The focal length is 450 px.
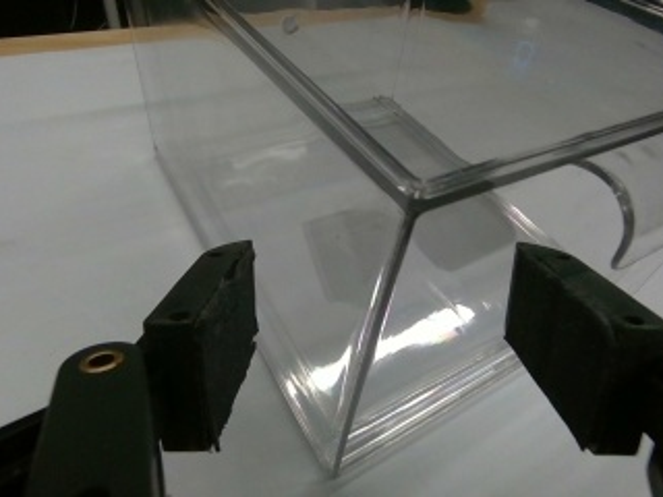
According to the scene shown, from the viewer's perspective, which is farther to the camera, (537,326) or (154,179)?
(154,179)

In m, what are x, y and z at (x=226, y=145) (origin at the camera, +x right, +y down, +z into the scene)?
(-0.030, -0.030, 0.130)

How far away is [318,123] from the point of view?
0.074 meters

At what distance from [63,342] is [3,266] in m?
0.049

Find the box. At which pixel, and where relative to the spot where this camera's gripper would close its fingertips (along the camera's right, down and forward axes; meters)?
(386, 280), offset (-0.003, -0.003, -0.045)

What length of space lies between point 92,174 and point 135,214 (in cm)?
3.9

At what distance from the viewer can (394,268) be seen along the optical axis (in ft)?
0.217

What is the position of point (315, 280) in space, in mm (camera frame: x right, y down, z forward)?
(-3, 7, 97)

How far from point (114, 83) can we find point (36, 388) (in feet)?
0.688

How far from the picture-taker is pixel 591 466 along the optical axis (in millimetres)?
148

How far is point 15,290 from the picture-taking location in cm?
17.3

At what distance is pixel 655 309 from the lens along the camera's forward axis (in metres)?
0.201

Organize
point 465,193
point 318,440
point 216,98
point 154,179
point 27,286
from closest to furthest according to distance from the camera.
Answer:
point 465,193
point 216,98
point 318,440
point 27,286
point 154,179

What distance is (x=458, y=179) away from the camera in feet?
0.199

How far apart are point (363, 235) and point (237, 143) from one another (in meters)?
0.063

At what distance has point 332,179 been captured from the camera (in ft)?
0.252

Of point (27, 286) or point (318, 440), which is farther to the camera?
point (27, 286)

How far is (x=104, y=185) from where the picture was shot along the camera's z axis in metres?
0.220
